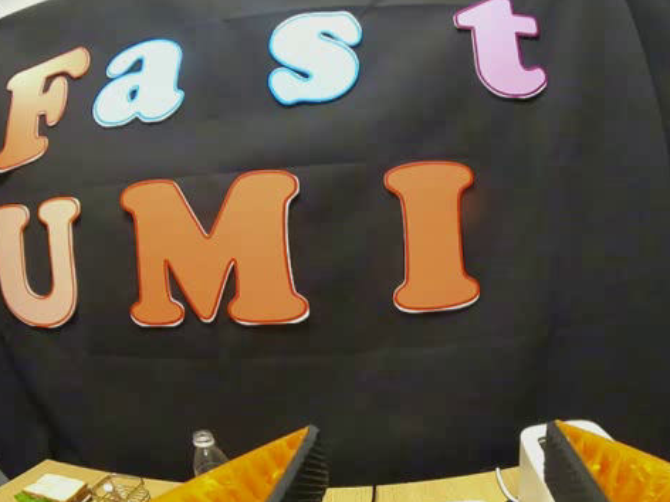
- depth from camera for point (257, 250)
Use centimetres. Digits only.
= 87.0
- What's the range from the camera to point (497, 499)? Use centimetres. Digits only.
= 62.8
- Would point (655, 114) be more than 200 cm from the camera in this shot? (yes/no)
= no
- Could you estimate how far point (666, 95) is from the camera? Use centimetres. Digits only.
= 81.1
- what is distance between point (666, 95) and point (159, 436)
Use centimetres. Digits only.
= 147.9
